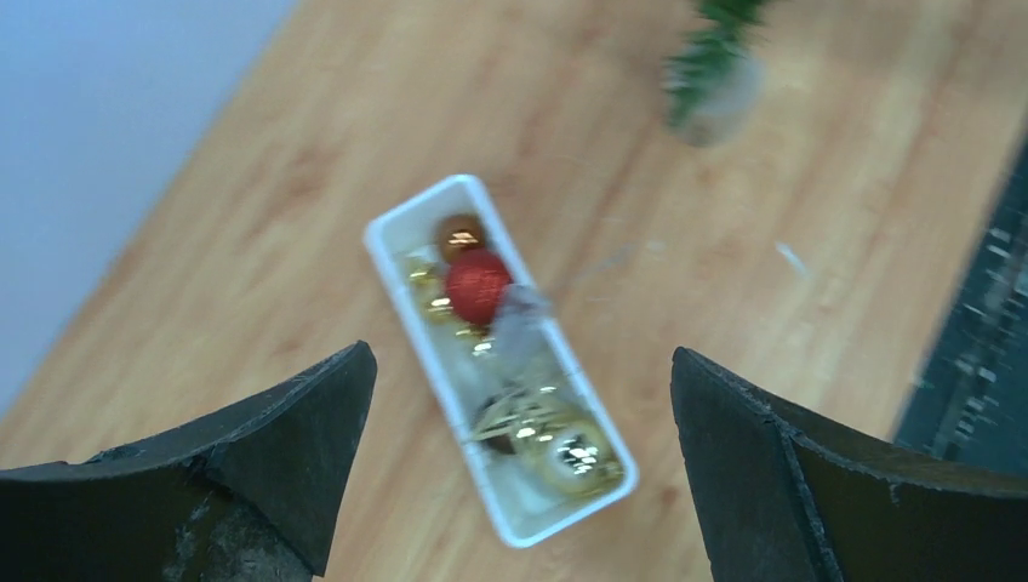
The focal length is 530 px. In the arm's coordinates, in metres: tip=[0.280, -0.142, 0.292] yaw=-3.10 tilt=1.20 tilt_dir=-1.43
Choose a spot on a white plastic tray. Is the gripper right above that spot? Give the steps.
White plastic tray: at (530, 512)
Where the gripper would land: (594, 416)
Gap right in the picture ≈ -0.049 m
Gap up in the picture ≈ -0.064 m
Picture right, in the arm's axes = (cos(yaw), sin(yaw)) = (cos(-3.10), sin(-3.10)) = (-0.999, -0.042)
Picture up, in the arm's axes = (-sin(yaw), cos(yaw)) = (0.042, -0.999)
Move = gap right · picture right + gap up · picture up = -0.049 · (-0.999, -0.042) + (-0.064) · (0.042, -0.999) = (0.046, 0.066) m
New position = tip + move = (0.280, -0.142) + (0.046, 0.066) = (0.326, -0.076) m
Distance to move = √(0.046² + 0.066²) = 0.080 m
Lined up (within 0.02 m)? 0.080 ≥ 0.02, so no
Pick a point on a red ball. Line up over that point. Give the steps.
Red ball: at (480, 279)
Where the gripper would land: (594, 416)
Gap right in the picture ≈ -0.079 m
Gap up in the picture ≈ 0.097 m
Picture right, in the arm's axes = (cos(yaw), sin(yaw)) = (cos(-3.10), sin(-3.10)) = (-0.999, -0.042)
Picture up, in the arm's axes = (-sin(yaw), cos(yaw)) = (0.042, -0.999)
Move = gap right · picture right + gap up · picture up = -0.079 · (-0.999, -0.042) + 0.097 · (0.042, -0.999) = (0.083, -0.094) m
New position = tip + move = (0.280, -0.142) + (0.083, -0.094) = (0.363, -0.236) m
Distance to move = √(0.083² + (-0.094)²) = 0.125 m
Lined up to begin with (within 0.02 m)? 0.125 ≥ 0.02, so no
